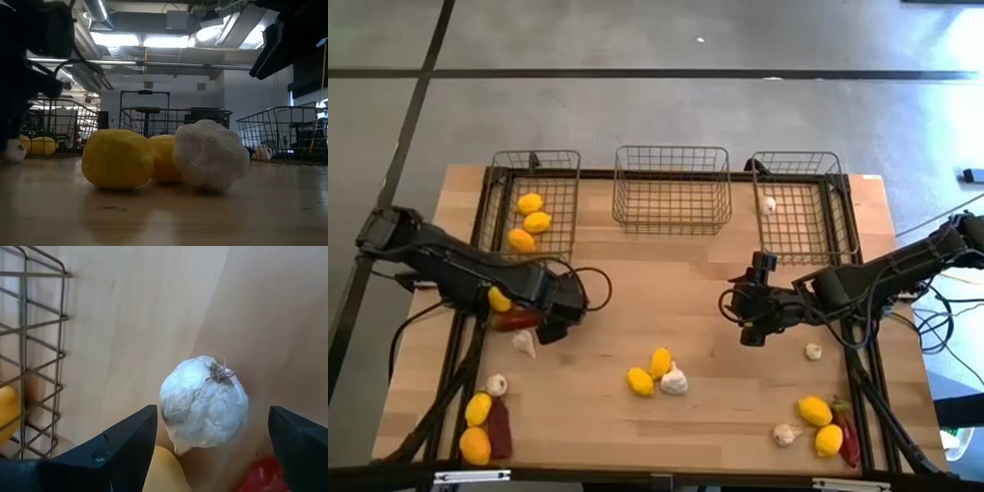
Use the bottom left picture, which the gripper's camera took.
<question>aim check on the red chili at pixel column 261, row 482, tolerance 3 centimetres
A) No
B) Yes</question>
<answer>A</answer>
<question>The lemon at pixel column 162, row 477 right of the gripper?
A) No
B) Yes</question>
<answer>A</answer>
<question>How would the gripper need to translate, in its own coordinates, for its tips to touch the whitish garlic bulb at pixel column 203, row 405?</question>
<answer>left 0.2 centimetres; up 0.6 centimetres; back 0.0 centimetres</answer>
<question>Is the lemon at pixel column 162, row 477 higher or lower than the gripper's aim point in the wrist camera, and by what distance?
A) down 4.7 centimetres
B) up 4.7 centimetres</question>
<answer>A</answer>
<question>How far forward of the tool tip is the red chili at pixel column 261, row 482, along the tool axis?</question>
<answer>0.9 centimetres</answer>
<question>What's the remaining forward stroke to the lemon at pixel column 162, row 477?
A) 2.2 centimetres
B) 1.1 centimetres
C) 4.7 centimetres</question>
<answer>B</answer>
